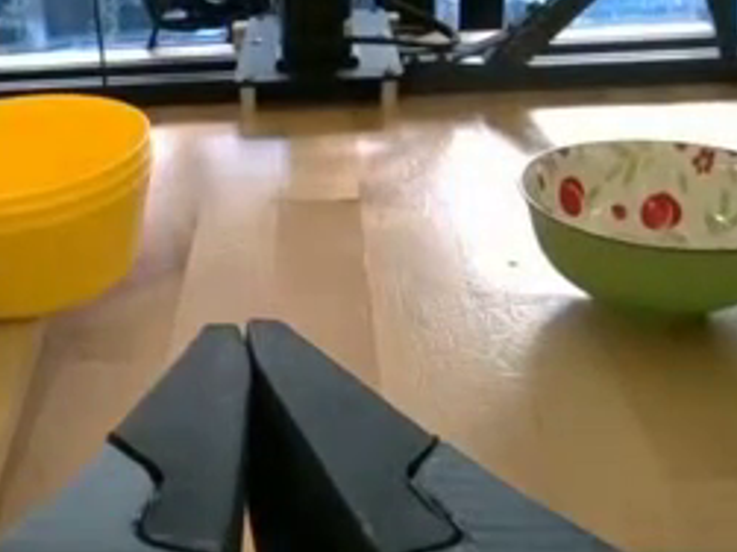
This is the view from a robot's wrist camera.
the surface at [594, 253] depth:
0.42 meters
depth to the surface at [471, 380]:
0.41 meters
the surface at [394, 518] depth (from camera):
0.07 meters
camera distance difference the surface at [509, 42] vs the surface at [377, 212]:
0.18 meters
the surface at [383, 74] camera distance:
0.72 meters
